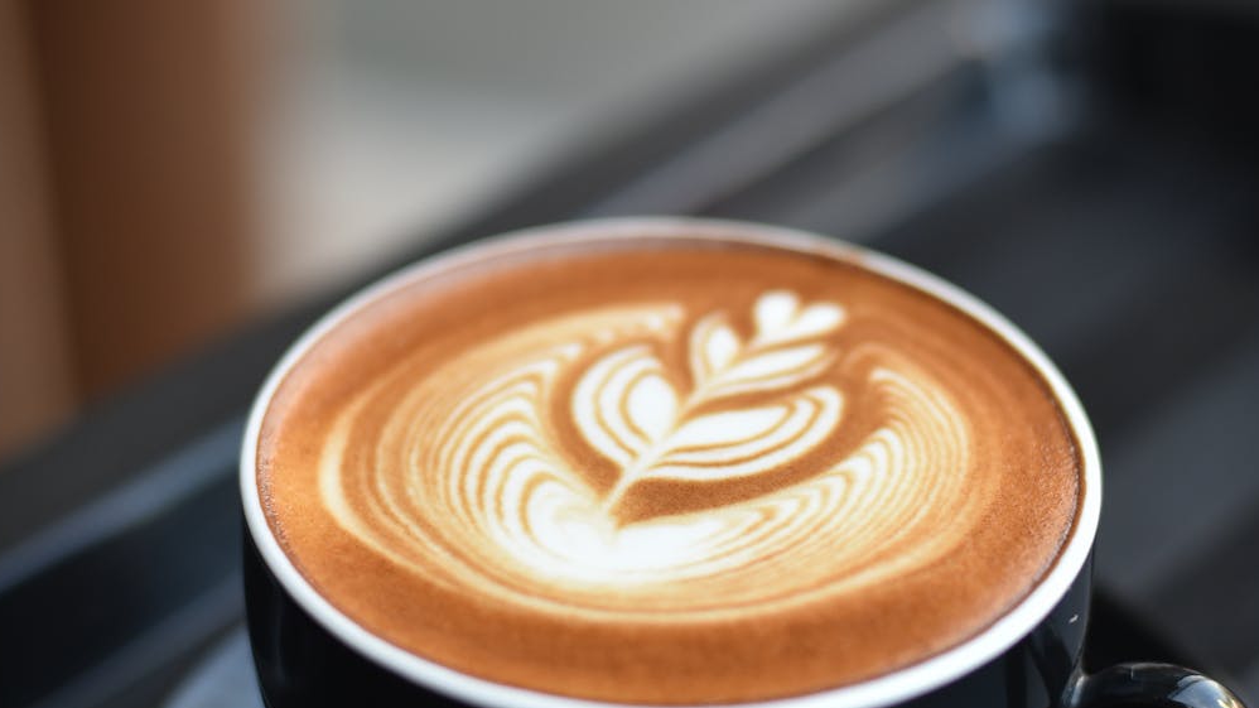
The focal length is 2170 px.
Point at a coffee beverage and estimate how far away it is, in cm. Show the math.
Location: (666, 468)
Edge pixels: (260, 457), (1077, 481)
Span in pixels = √((1077 − 260)² + (481 − 457)²) = 817 px
True span ≈ 9.8 cm
Distance = focal length × true span / span in pixels = 2170 × 9.8 / 817 = 26.0 cm
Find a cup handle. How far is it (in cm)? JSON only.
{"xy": [1180, 706], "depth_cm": 24.2}
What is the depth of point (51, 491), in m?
0.312
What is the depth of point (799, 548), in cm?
24.7
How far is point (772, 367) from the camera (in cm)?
28.1
